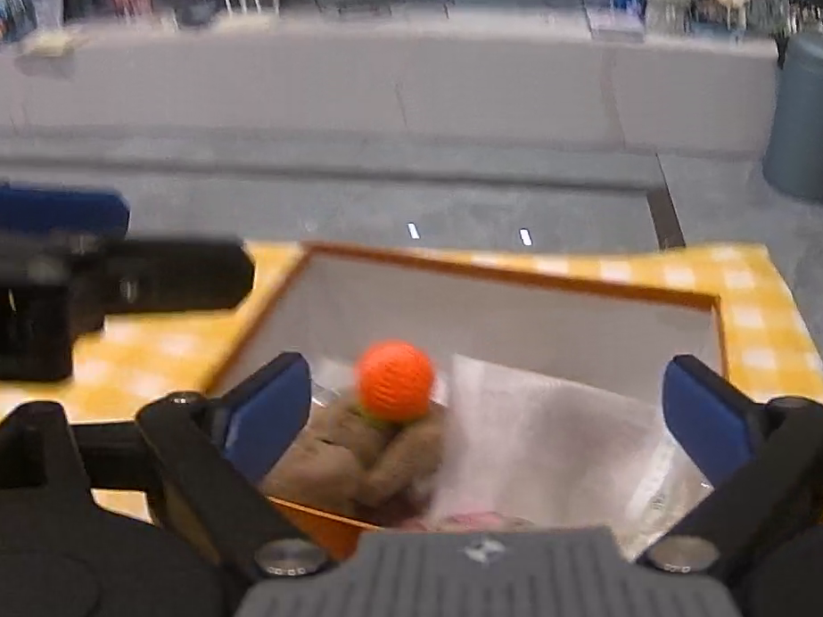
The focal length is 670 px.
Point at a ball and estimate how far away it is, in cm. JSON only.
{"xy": [392, 370], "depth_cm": 32.9}
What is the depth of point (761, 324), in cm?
57.8
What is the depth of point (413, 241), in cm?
142.9
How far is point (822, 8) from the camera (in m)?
1.780
